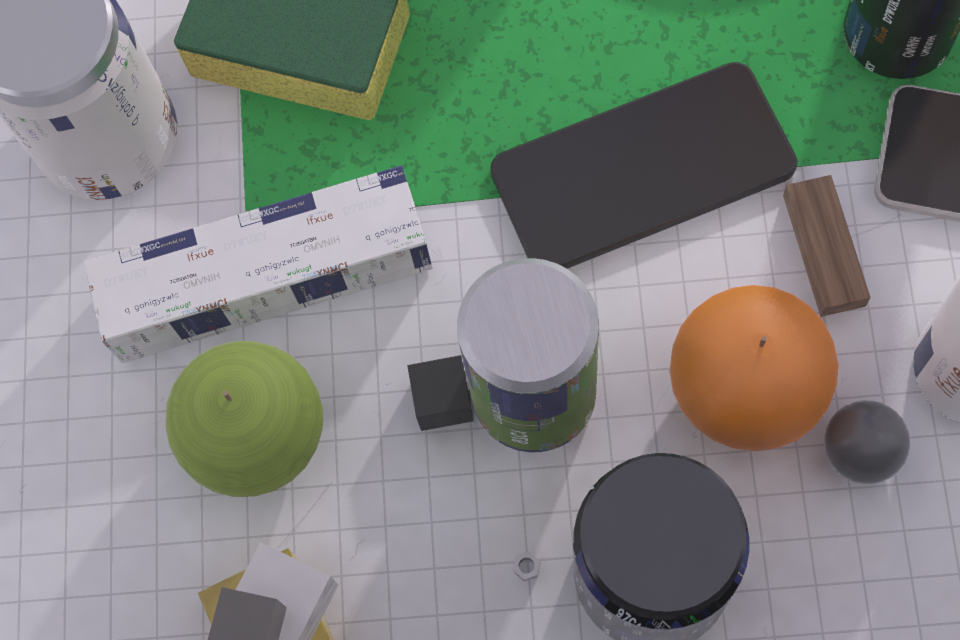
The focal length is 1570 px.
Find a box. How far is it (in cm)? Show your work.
Location: (257, 265)
Edge pixels: (96, 314), (417, 216)
Size in pixels = sqrt((417 - 96)^2 + (314 - 216)^2) = 336 px
True size ≈ 17.6 cm
Depth = focal length * true size / size in pixels = 1570 * 17.6 / 336 = 82.2 cm
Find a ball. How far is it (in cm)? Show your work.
Location: (867, 442)
Edge pixels: (824, 442), (909, 442)
Size in pixels = 909 - 824 = 85 px
True size ≈ 4.2 cm
Depth = focal length * true size / size in pixels = 1570 * 4.2 / 85 = 77.6 cm
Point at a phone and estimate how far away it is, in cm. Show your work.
Location: (643, 166)
Edge pixels: (510, 219), (774, 114)
Size in pixels = sqrt((774 - 510)^2 + (219 - 114)^2) = 284 px
True size ≈ 15.9 cm
Depth = focal length * true size / size in pixels = 1570 * 15.9 / 284 = 87.9 cm
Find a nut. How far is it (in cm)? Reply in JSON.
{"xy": [523, 558], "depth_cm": 80.8}
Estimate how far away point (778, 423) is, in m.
0.767
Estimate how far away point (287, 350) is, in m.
0.858
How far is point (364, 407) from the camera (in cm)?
84.5
